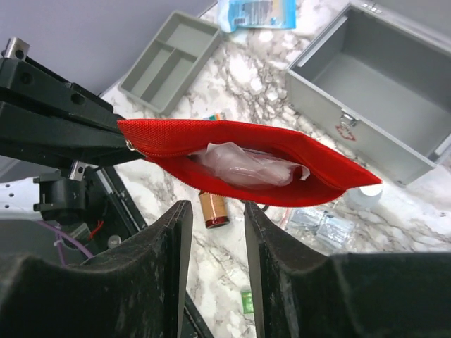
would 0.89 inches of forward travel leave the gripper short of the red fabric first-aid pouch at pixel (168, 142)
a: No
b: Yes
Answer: b: Yes
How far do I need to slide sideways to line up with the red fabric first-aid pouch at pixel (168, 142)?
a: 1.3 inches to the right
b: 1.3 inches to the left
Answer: b: 1.3 inches to the left
